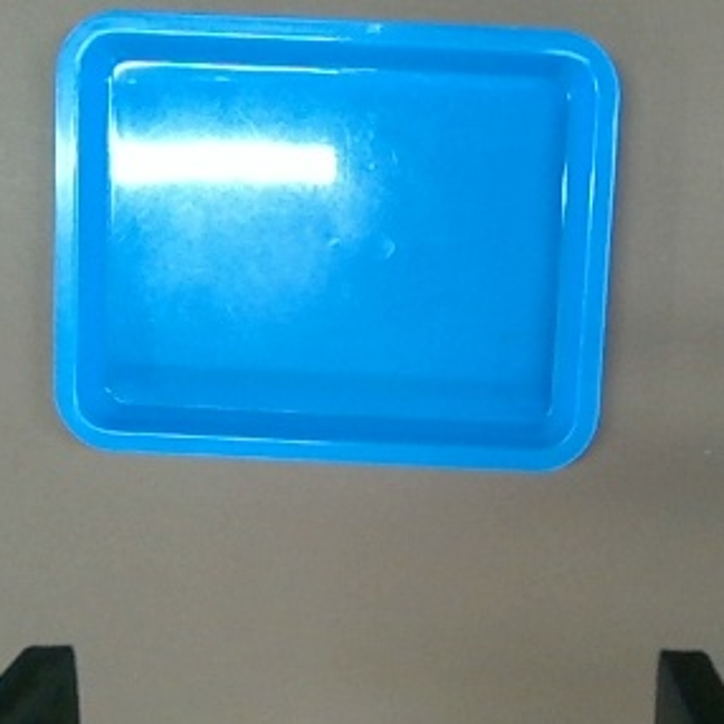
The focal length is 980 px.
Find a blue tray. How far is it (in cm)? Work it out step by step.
Location: (84, 224)
Endpoints: (57, 228), (608, 253)
Size in pixels = √((608 − 57)² + (253 − 228)²) = 552 px
Actual size ≈ 33.4 cm
Distance from the camera = focal length × actual size / size in pixels = 980 × 33.4 / 552 = 59.3 cm
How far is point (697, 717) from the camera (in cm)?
12.8
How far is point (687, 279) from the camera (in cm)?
61.8
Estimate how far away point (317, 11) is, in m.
0.599
